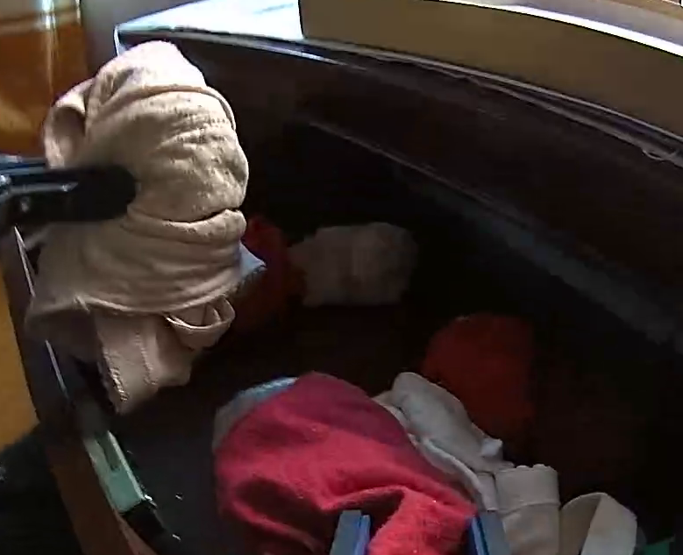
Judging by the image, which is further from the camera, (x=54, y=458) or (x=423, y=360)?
(x=423, y=360)

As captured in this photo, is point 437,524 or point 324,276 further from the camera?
point 324,276

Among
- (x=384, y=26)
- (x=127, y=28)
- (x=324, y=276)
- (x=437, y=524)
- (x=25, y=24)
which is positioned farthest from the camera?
(x=25, y=24)

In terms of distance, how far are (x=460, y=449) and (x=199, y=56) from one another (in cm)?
37.1

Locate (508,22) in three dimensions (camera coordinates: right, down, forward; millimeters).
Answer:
(61, -103, 189)

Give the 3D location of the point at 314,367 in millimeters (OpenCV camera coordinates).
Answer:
(-15, 50, 296)

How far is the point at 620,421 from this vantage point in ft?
0.692

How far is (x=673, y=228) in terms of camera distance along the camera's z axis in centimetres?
14.6

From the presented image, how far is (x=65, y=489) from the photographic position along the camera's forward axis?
168 millimetres

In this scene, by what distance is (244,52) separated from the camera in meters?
0.338

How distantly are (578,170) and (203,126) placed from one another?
0.413 ft

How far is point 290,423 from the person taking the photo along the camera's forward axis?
0.142 metres

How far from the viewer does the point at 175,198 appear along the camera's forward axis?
16.9 cm

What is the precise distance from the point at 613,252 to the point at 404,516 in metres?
0.125

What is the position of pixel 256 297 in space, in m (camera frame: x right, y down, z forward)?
(-0.049, 0.011, 0.307)

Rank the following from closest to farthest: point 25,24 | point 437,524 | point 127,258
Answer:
point 437,524, point 127,258, point 25,24

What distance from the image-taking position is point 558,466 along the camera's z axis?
8.09 inches

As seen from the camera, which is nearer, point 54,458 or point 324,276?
point 54,458

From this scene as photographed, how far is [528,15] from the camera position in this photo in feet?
0.591

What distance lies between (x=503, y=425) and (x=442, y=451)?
7.0cm

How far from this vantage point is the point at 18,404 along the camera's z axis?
3.750 feet

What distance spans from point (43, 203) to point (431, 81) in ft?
0.523
